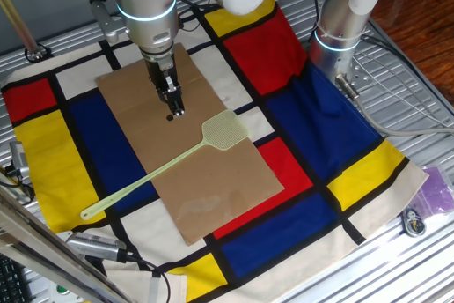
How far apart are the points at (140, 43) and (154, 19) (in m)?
0.07
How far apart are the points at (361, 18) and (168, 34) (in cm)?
50.7
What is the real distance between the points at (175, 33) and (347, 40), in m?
0.50
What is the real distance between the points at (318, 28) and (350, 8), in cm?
13.1
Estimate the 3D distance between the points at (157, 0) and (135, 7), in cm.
3.6
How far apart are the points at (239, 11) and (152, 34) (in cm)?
16.7
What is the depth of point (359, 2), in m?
0.92
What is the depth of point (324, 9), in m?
1.02
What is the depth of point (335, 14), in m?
0.99
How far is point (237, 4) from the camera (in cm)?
62.7
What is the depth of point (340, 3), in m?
0.96
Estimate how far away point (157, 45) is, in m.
0.74
